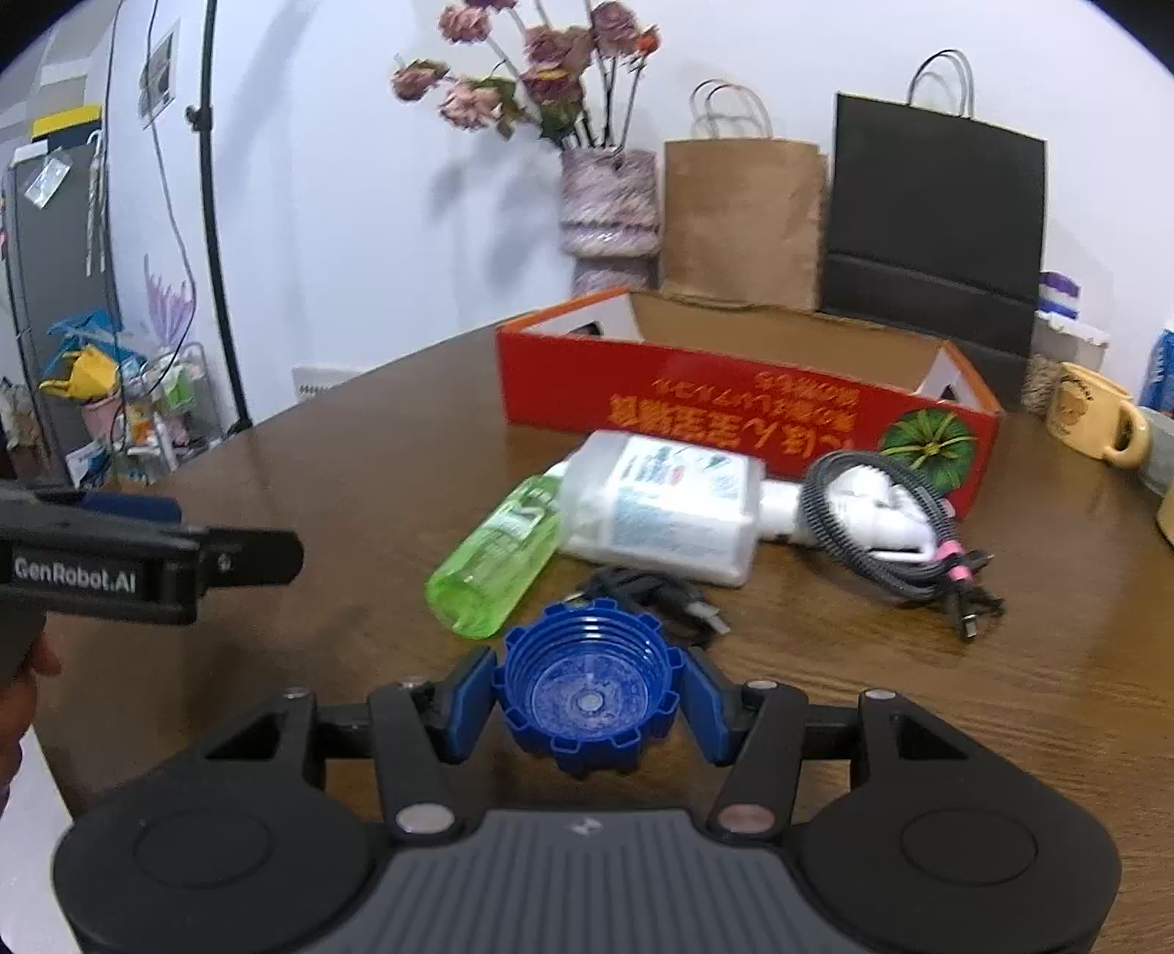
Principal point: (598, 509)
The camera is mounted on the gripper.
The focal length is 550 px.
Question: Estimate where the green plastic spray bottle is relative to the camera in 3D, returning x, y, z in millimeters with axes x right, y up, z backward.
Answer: (-34, -12, -204)

